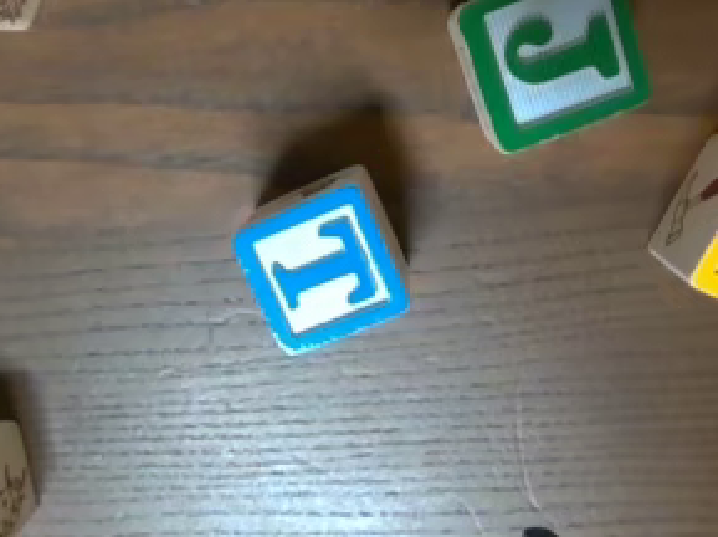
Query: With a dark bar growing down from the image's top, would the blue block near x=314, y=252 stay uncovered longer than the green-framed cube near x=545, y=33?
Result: Yes
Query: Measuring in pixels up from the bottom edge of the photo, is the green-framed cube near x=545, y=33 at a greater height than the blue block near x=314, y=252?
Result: Yes
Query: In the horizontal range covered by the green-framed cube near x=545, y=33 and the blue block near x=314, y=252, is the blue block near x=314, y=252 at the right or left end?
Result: Left
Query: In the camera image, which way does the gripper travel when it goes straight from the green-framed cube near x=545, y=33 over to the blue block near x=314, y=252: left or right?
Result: Left
